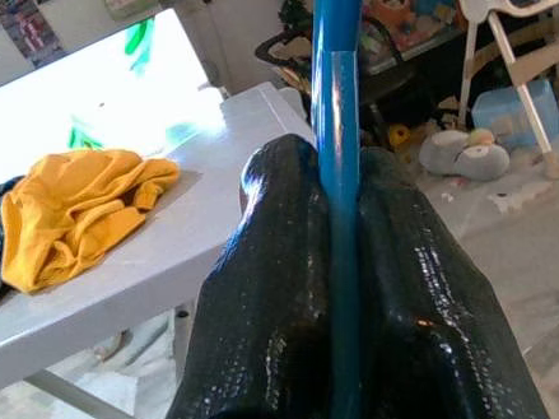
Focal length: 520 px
Query: How wide is the cloth seen at (82, 200) from the gripper's point of view? Round it. Tell me briefly.
Result: The cloth seen at (82, 200) is roughly 21 cm across.
Query: Range to the cloth seen at (82, 200)? Round it. Answer in a sentence.
Result: The camera's distance to the cloth seen at (82, 200) comes out to 62 cm.
